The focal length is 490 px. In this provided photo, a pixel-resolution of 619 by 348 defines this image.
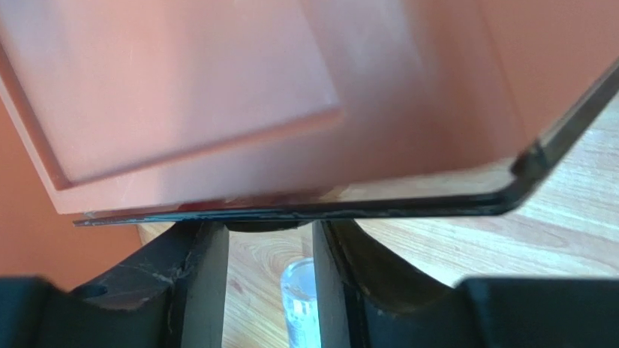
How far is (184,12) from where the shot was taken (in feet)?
0.245

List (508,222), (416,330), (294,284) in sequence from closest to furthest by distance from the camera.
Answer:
(416,330), (508,222), (294,284)

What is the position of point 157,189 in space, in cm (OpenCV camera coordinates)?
(-3.4, 0.3, 10.6)

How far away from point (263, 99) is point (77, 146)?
0.085 metres

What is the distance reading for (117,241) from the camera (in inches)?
21.60

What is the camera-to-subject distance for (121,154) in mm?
113

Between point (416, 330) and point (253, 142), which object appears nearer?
point (416, 330)

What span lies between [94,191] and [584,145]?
170mm

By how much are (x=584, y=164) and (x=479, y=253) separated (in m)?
0.070

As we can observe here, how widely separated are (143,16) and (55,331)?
63 mm

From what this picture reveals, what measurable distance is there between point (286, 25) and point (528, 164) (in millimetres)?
34

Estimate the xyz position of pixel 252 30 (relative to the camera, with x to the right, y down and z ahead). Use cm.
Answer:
(-0.8, -2.0, 6.6)

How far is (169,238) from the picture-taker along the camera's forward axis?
0.101m

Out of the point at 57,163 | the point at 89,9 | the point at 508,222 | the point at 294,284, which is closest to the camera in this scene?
the point at 89,9

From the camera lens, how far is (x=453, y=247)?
24.8 cm

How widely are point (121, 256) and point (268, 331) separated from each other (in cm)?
22.4

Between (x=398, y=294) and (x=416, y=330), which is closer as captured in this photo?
(x=416, y=330)

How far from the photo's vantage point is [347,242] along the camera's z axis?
0.101 meters

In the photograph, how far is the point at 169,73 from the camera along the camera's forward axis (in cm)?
8.5

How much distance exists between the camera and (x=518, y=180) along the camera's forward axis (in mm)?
56

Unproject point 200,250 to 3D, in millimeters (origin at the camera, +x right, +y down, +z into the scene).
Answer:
(-21, 15, 94)

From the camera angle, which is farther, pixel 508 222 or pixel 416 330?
pixel 508 222

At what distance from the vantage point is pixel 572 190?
0.194 metres
